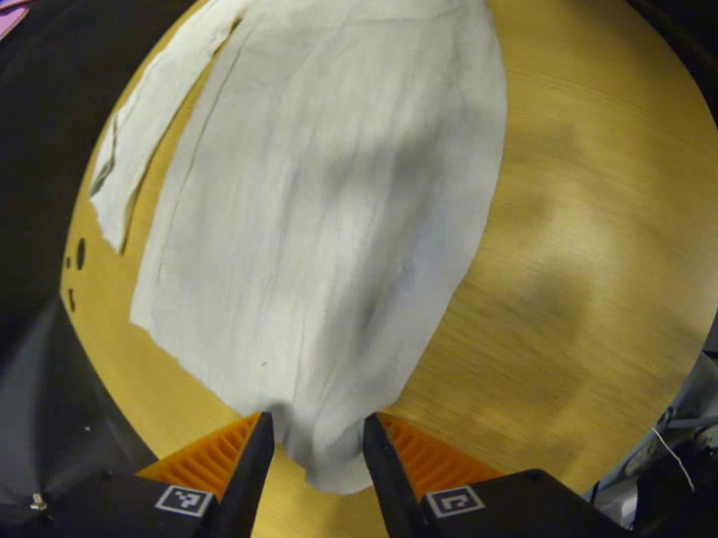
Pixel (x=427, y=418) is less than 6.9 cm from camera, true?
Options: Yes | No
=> No
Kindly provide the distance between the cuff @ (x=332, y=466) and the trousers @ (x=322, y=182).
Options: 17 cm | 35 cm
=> 17 cm
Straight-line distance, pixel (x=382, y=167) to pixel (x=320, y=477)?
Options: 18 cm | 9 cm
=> 18 cm
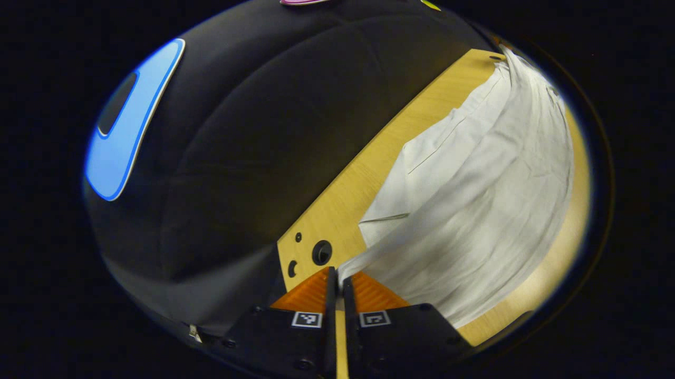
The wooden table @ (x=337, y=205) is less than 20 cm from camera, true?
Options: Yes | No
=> No
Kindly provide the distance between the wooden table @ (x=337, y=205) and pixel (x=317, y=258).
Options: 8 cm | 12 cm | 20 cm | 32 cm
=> 12 cm
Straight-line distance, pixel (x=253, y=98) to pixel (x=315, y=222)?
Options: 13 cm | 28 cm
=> 28 cm
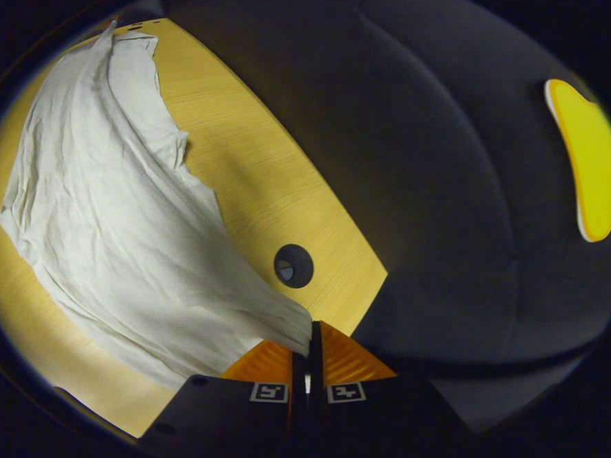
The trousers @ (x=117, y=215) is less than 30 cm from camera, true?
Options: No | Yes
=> Yes
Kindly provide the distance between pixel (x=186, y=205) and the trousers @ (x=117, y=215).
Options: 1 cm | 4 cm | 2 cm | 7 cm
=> 7 cm
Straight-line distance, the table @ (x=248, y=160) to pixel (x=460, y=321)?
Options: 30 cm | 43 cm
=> 43 cm
